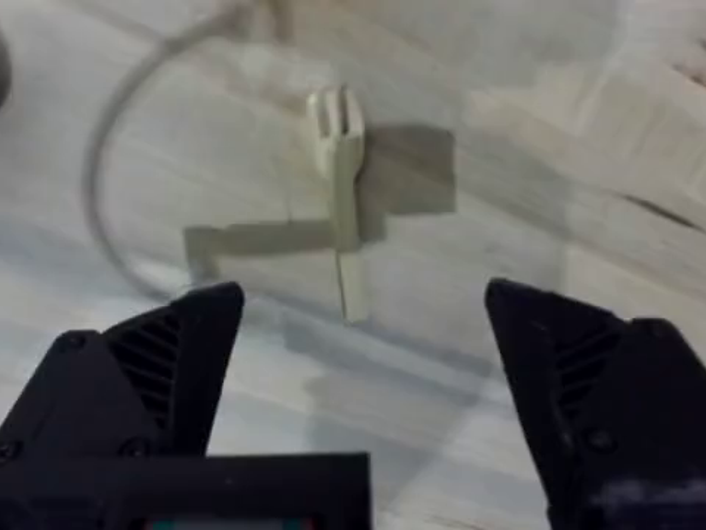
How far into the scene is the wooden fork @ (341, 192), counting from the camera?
I'd say 24.6 centimeters.
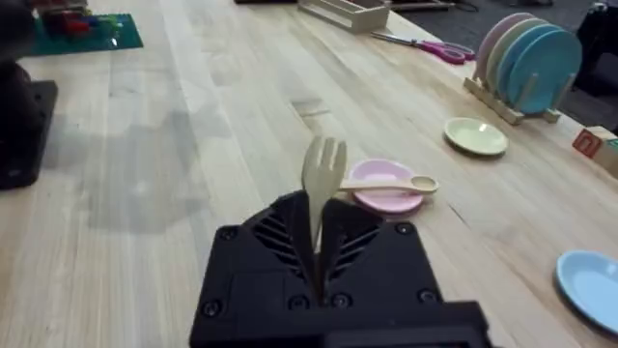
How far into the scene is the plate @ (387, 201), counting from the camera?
I'd say 35.0 centimeters.
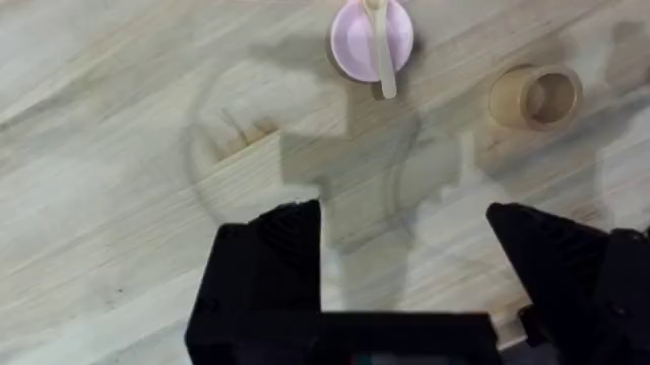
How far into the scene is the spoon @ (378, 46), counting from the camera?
I'd say 35.8 centimeters.
